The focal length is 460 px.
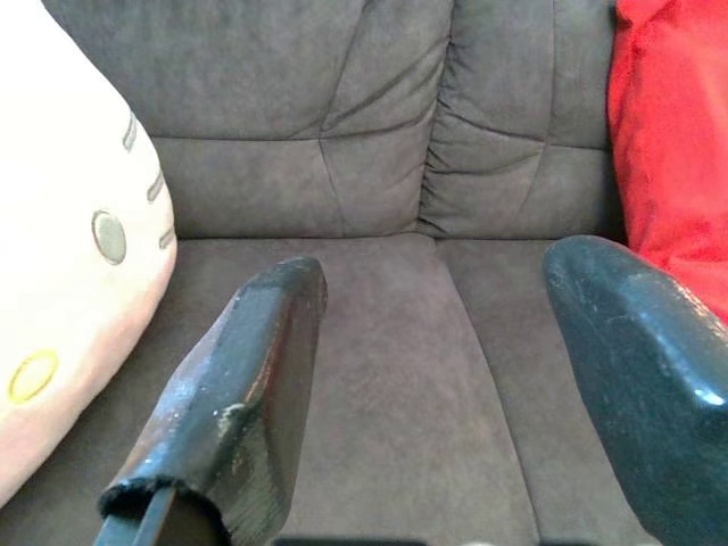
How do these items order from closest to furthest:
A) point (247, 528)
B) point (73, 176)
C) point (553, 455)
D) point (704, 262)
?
point (247, 528) → point (73, 176) → point (553, 455) → point (704, 262)

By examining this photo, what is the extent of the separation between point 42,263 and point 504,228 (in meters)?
0.523

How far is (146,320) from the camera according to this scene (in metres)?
0.383

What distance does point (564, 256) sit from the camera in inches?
3.58

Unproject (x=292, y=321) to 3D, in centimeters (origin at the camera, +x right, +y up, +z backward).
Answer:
(-1.1, -0.8, -6.9)

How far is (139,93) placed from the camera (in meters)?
0.453

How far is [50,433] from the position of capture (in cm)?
29.7

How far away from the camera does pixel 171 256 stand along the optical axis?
1.363 feet

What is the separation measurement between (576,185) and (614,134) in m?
0.076

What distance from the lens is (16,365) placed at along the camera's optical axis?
263mm

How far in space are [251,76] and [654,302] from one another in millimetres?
479

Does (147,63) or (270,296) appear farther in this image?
(147,63)

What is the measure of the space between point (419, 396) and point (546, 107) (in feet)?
1.249

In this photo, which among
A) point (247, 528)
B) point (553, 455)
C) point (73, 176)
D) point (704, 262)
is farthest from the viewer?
point (704, 262)

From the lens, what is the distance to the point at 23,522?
1.027 feet

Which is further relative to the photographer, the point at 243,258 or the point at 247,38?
the point at 243,258

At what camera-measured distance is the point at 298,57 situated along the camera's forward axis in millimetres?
478

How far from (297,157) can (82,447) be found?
13.58 inches

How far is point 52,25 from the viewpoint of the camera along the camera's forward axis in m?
0.327

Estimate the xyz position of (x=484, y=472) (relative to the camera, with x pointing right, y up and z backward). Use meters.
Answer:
(0.103, -0.177, -0.386)

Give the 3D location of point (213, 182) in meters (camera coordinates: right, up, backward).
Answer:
(-0.165, 0.092, -0.505)

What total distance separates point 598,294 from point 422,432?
35.2cm

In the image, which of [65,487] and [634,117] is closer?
[65,487]
